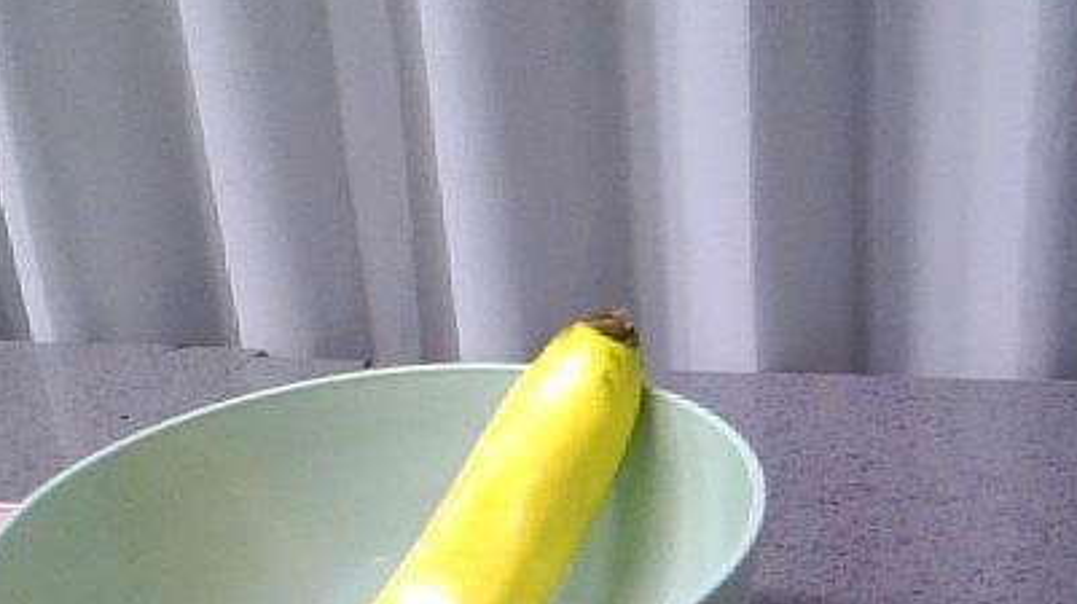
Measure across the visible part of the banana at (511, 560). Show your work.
Actual size ≈ 4.0 cm
Edge pixels: (439, 508), (554, 592)
Apparent size = √((554 - 439)² + (592 - 508)²) = 142 px
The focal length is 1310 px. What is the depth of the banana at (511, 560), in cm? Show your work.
Distance = focal length × actual size / apparent size = 1310 × 4.0 / 142 = 36.9 cm
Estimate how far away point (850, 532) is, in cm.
51.3
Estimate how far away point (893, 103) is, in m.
0.658
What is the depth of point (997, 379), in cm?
65.7
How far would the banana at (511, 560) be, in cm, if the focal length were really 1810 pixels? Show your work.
Distance = focal length × actual size / apparent size = 1810 × 4.0 / 142 = 51.0 cm
